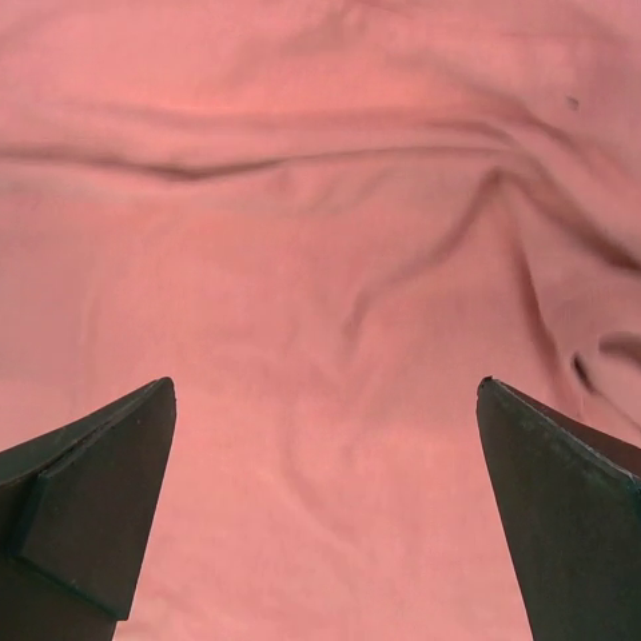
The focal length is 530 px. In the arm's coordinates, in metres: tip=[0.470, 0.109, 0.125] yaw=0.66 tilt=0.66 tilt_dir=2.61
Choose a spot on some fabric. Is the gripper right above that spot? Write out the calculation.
Fabric: pixel (333, 212)
Going straight down, the gripper lands at: (392, 304)
Offset right in the picture: about -0.028 m
Offset up in the picture: about 0.043 m
Picture right, in the arm's axes = (cos(yaw), sin(yaw)) = (cos(0.66), sin(0.66)) = (0.790, 0.613)
Picture up, in the arm's axes = (-sin(yaw), cos(yaw)) = (-0.613, 0.790)
Move = offset right * picture right + offset up * picture up = -0.028 * (0.790, 0.613) + 0.043 * (-0.613, 0.790) = (-0.048, 0.017) m
Target = tip + move = (0.470, 0.109) + (-0.048, 0.017) = (0.422, 0.126) m
Distance to move = sqrt((-0.048)^2 + 0.017^2) = 0.051 m
Lined up (within 0.02 m)? 0.051 >= 0.02, so no
